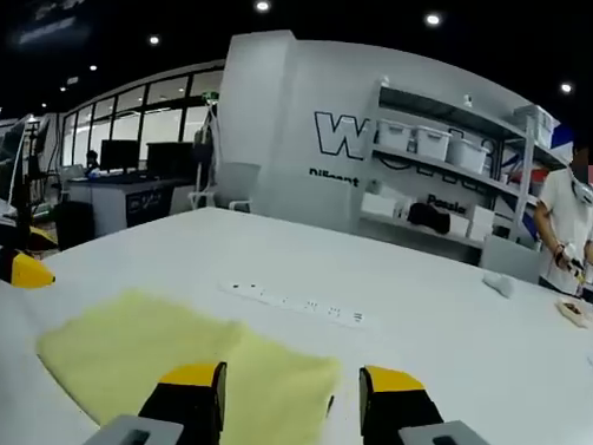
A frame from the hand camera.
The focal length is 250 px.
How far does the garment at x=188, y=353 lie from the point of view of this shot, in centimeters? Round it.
25 centimeters.
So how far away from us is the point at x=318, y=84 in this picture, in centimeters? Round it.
241 centimeters.
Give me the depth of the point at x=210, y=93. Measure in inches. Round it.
124 inches.
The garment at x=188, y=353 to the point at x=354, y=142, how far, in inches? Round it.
99 inches.
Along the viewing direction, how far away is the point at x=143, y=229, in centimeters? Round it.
67 centimeters.
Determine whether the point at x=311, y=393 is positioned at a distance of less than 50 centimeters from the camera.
Yes.
